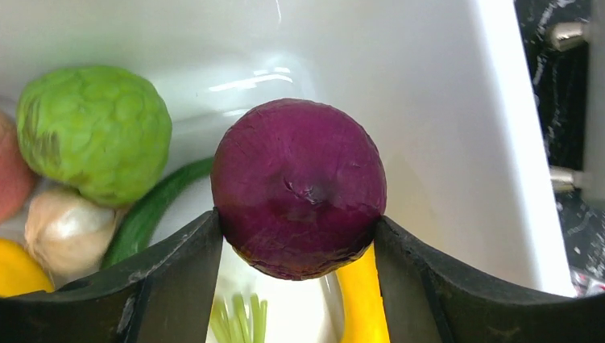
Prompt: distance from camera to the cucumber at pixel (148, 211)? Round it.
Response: 8 inches

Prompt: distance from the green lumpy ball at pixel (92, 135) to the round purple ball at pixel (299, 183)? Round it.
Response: 4 inches

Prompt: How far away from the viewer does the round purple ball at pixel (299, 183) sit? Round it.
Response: 5 inches

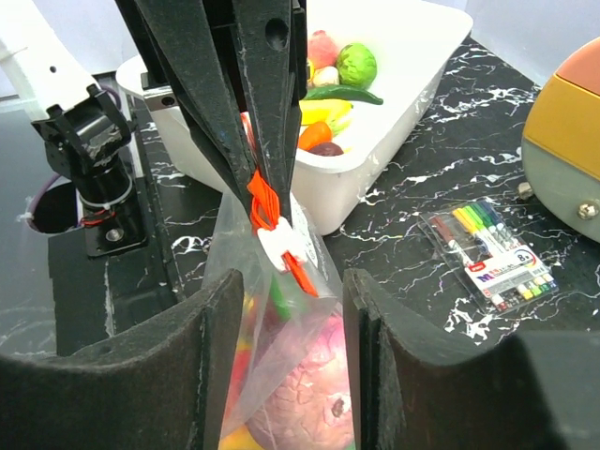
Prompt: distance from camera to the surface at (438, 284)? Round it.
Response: 18 inches

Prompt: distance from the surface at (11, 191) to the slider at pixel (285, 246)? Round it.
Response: 23 inches

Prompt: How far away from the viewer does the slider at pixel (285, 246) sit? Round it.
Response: 5 inches

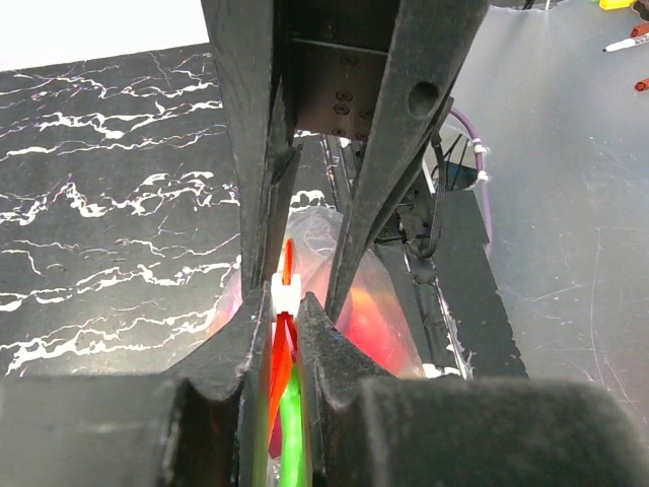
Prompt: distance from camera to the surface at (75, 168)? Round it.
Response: 19 inches

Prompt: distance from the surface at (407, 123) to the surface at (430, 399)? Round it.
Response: 4 inches

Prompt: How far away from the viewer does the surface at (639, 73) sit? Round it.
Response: 22 inches

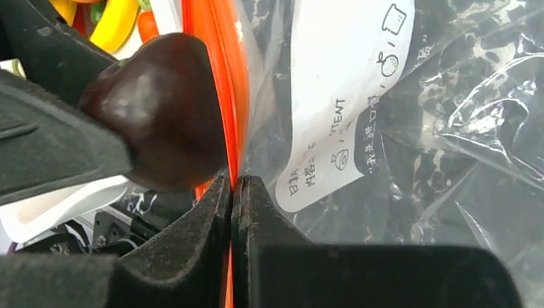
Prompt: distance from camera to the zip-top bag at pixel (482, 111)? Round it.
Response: 12 inches

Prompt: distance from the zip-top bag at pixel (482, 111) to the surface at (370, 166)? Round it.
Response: 4 inches

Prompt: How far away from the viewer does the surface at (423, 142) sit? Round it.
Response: 13 inches

